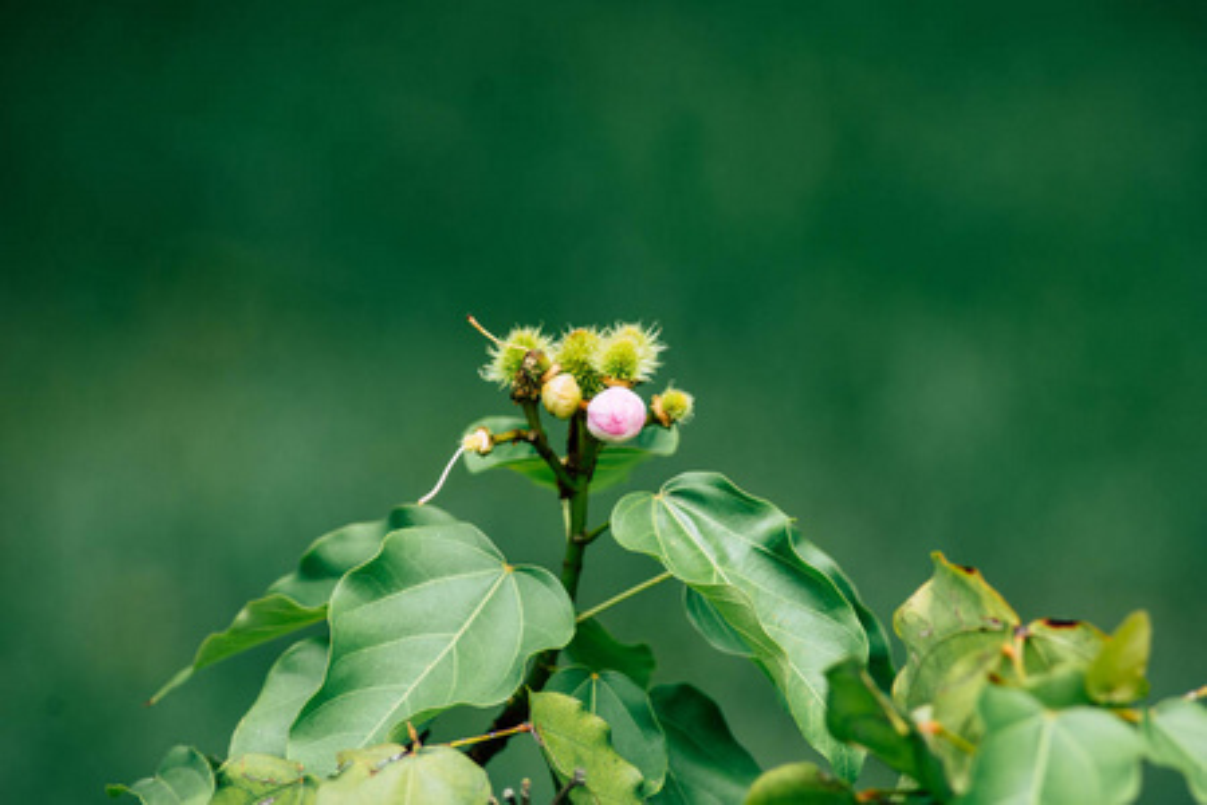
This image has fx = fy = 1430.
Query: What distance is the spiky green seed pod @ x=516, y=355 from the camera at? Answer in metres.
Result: 0.507 metres.
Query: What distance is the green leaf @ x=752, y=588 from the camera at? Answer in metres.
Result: 0.462 metres.
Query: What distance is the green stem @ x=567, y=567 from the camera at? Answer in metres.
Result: 0.505 metres.
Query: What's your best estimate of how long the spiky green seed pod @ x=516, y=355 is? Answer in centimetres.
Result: 2.8 centimetres.
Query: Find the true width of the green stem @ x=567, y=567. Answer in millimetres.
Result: 7 millimetres.
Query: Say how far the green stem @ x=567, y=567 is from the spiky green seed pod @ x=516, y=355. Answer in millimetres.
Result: 77 millimetres.
